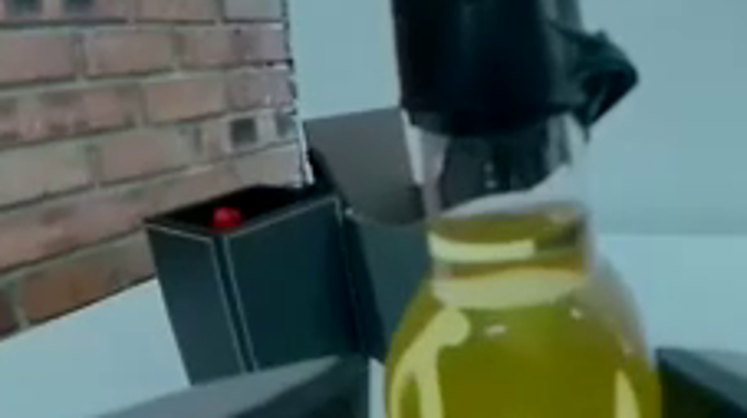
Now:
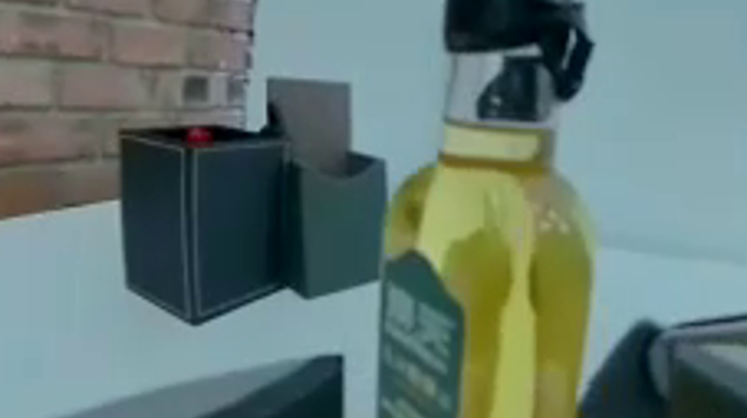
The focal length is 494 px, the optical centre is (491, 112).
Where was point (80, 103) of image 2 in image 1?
[123, 174]
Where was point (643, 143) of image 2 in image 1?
[742, 111]
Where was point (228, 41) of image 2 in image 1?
[268, 74]
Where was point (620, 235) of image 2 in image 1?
[731, 219]
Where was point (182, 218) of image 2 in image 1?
[227, 314]
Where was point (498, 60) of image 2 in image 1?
moved
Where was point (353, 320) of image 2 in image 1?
hidden
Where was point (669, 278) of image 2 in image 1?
out of view
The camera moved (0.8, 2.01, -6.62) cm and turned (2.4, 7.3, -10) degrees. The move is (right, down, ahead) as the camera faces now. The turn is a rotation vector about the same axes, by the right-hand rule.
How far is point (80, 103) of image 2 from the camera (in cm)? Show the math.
Match in image 1: (123, 174)
Lens distortion: too large to triangulate
Estimated depth: about 48.2 cm
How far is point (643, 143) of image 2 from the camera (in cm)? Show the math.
Match in image 1: (742, 111)
Lens distortion: too large to triangulate
Estimated depth: about 52.9 cm
